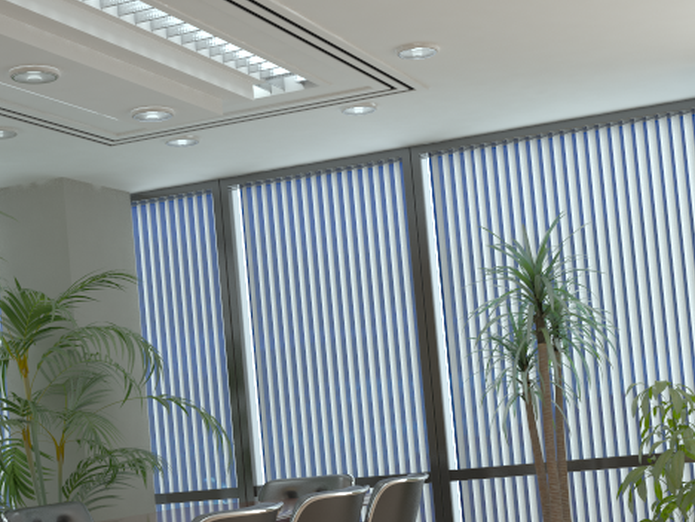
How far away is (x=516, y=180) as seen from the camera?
29.4 feet

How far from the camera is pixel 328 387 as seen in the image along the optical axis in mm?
9494

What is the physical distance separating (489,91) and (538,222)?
1.37 meters

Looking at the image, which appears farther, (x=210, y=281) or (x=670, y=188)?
(x=210, y=281)

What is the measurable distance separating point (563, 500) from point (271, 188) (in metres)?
3.34

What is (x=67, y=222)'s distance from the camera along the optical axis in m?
9.34

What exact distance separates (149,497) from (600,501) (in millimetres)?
3353

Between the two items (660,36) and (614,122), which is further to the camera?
(614,122)

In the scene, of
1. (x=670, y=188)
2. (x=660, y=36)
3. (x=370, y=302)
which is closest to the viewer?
(x=660, y=36)

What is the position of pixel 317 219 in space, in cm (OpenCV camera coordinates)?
(-21, -29, 960)

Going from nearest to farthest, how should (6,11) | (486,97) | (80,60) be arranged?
(6,11), (80,60), (486,97)

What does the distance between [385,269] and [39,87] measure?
3.47 m

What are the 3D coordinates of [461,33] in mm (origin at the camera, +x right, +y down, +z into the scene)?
(576, -1137, 6656)

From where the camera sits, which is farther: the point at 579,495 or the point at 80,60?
the point at 579,495

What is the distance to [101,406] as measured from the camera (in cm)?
937

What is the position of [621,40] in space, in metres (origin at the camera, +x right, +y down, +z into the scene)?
(1.46, -1.17, 6.98)

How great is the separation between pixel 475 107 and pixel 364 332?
2005 millimetres

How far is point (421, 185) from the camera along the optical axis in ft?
30.0

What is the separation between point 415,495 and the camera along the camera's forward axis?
6.56m

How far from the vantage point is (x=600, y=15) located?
652 cm

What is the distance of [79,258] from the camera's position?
9.40 m

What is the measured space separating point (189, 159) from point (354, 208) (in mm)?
1225

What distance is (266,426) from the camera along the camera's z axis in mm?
9602
